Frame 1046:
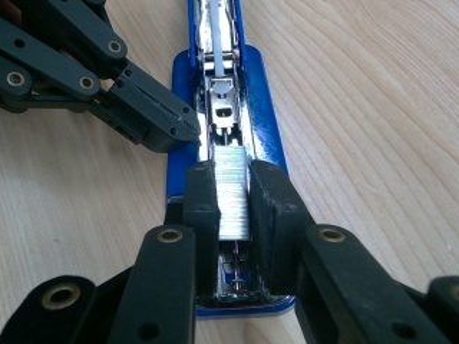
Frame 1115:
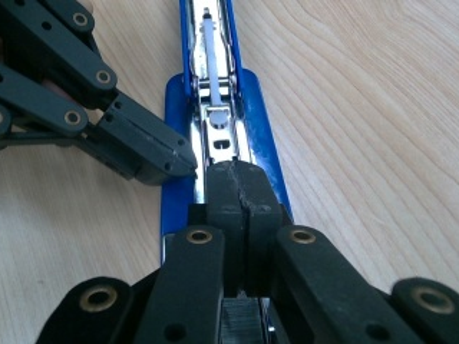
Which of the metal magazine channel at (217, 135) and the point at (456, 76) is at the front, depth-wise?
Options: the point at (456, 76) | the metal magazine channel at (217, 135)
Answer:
the metal magazine channel at (217, 135)
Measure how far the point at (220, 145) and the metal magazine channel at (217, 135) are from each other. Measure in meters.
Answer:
0.004 m.
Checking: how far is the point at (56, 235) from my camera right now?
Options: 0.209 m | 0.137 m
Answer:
0.137 m
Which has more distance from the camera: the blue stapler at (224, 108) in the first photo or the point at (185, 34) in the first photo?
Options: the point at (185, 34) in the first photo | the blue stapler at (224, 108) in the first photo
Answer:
the point at (185, 34) in the first photo
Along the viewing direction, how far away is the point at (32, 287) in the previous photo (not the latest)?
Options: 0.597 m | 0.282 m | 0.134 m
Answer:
0.134 m
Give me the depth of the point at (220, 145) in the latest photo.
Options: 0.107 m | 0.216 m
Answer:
0.107 m
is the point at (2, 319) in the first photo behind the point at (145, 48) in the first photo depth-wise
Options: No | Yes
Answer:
No
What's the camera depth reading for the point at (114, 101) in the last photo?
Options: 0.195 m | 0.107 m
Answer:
0.107 m
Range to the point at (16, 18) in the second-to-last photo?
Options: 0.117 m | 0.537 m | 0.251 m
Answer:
0.117 m
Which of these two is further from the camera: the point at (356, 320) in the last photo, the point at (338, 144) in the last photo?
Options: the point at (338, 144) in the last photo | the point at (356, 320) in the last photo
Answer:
the point at (338, 144) in the last photo
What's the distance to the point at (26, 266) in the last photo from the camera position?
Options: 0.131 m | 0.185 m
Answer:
0.131 m
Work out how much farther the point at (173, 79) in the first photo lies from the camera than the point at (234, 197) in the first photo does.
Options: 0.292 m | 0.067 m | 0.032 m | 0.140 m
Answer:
0.067 m
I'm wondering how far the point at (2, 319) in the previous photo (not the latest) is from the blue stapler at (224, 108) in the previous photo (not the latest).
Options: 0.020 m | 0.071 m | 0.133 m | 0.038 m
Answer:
0.133 m
